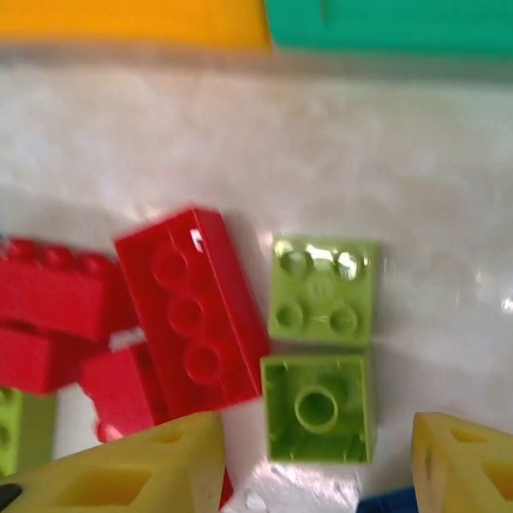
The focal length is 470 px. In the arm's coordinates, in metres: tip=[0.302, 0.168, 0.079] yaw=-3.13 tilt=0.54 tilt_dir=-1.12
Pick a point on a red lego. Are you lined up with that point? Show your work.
Red lego: pixel (191, 312)
Going straight down, the gripper lands at: (358, 379)
Gap right in the picture ≈ -0.051 m
Gap up in the picture ≈ 0.020 m
Picture right, in the arm's axes = (cos(yaw), sin(yaw)) = (cos(-3.13), sin(-3.13)) = (-1.000, -0.012)
Picture up, in the arm's axes = (-sin(yaw), cos(yaw)) = (0.012, -1.000)
Move = gap right × picture right + gap up × picture up = -0.051 × (-1.000, -0.012) + 0.020 × (0.012, -1.000) = (0.051, -0.019) m
Target = tip + move = (0.302, 0.168) + (0.051, -0.019) = (0.353, 0.149) m
Length of the move = √(0.051² + (-0.019)²) = 0.054 m
Lined up (within 0.02 m)? 0.054 ≥ 0.02, so no
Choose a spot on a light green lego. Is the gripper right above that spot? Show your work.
Light green lego: pixel (316, 406)
Going straight down, the gripper lands at: (358, 379)
Gap right in the picture ≈ -0.012 m
Gap up in the picture ≈ -0.009 m
Picture right, in the arm's axes = (cos(yaw), sin(yaw)) = (cos(-3.13), sin(-3.13)) = (-1.000, -0.012)
Picture up, in the arm's axes = (-sin(yaw), cos(yaw)) = (0.012, -1.000)
Move = gap right × picture right + gap up × picture up = -0.012 × (-1.000, -0.012) + (-0.009) × (0.012, -1.000) = (0.012, 0.009) m
Target = tip + move = (0.302, 0.168) + (0.012, 0.009) = (0.314, 0.177) m
Length of the move = √(0.012² + 0.009²) = 0.015 m
Lined up (within 0.02 m)? 0.015 < 0.02, so yes
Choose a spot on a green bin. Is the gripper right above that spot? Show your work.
Green bin: pixel (483, 6)
Going straight down, the gripper lands at: (358, 379)
Gap right in the picture ≈ 0.036 m
Gap up in the picture ≈ 0.097 m
Picture right, in the arm's axes = (cos(yaw), sin(yaw)) = (cos(-3.13), sin(-3.13)) = (-1.000, -0.012)
Picture up, in the arm's axes = (-sin(yaw), cos(yaw)) = (0.012, -1.000)
Move = gap right × picture right + gap up × picture up = 0.036 × (-1.000, -0.012) + 0.097 × (0.012, -1.000) = (-0.035, -0.097) m
Target = tip + move = (0.302, 0.168) + (-0.035, -0.097) = (0.267, 0.071) m
Length of the move = √((-0.035)² + (-0.097)²) = 0.103 m
Lined up (within 0.02 m)? 0.103 ≥ 0.02, so no
